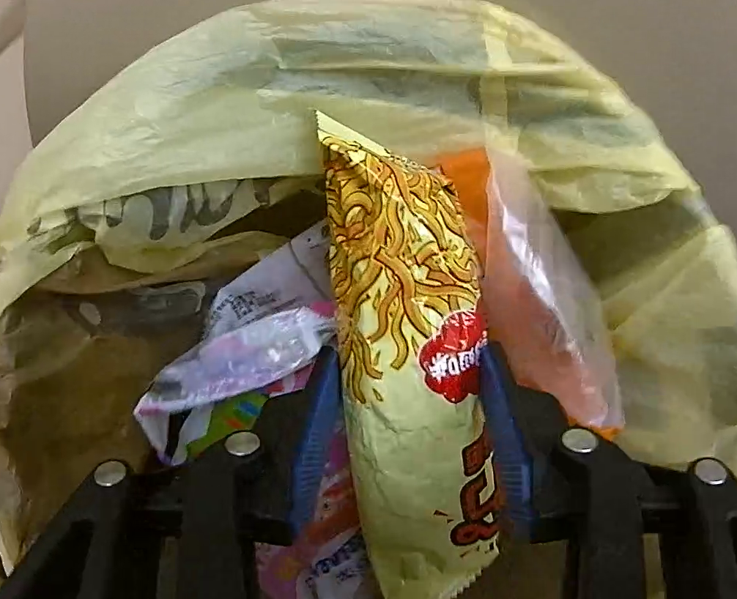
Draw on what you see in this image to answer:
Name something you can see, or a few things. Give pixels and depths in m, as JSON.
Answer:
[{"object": "pale yellow noodle-printed snack packet", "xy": [405, 311], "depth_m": 0.105}, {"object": "thin yellow plastic trash bag", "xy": [236, 135], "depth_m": 0.101}]

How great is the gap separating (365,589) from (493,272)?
0.313 ft

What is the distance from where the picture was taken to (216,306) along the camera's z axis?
0.384 feet

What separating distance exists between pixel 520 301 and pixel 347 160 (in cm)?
5.9

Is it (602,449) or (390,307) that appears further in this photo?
(390,307)

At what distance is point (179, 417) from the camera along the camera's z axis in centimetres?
11.0

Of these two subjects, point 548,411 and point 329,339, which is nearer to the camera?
point 548,411

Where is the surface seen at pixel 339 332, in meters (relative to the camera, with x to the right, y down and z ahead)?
(-0.007, 0.008, 0.110)

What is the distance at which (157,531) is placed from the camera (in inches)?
2.81

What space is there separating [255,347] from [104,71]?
89 mm

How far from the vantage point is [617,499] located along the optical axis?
6.3cm

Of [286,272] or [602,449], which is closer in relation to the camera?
[602,449]

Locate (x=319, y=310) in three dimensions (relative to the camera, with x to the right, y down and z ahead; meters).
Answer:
(-0.013, 0.003, 0.114)

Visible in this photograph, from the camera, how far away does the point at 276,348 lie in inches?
4.41

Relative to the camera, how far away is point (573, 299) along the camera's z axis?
4.72 inches

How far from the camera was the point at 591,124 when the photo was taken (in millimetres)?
118

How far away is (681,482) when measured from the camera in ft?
0.211

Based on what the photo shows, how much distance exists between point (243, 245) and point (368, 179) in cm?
3.7
